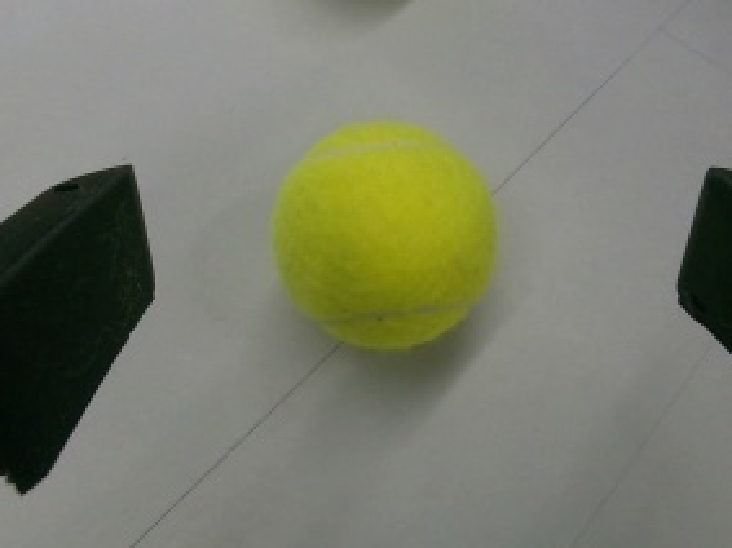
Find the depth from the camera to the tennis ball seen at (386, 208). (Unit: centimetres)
13.8 cm.
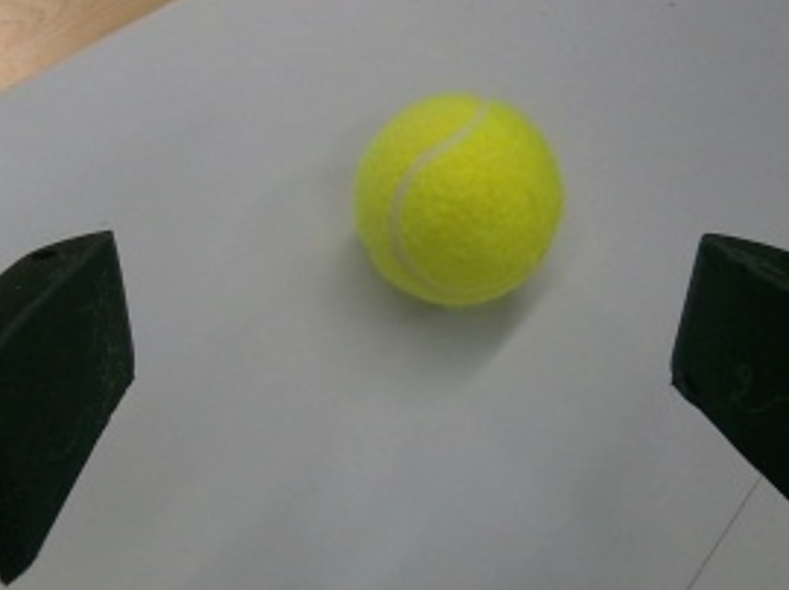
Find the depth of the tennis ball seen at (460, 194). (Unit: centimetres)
17.6 cm.
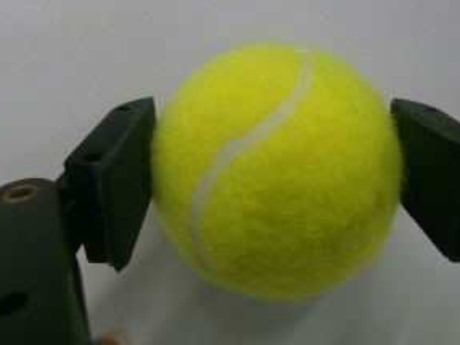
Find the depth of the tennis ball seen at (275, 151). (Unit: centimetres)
7.5 cm.
